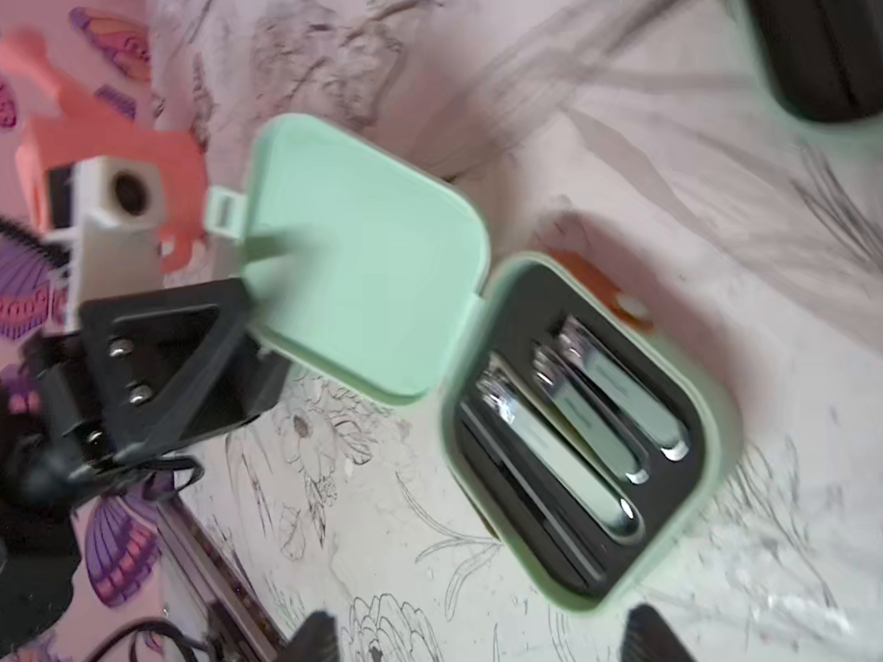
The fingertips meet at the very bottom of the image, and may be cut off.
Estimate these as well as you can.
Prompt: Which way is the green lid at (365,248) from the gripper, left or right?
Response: Left

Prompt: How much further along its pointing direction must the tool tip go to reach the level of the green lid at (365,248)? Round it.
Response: Roughly 6 in

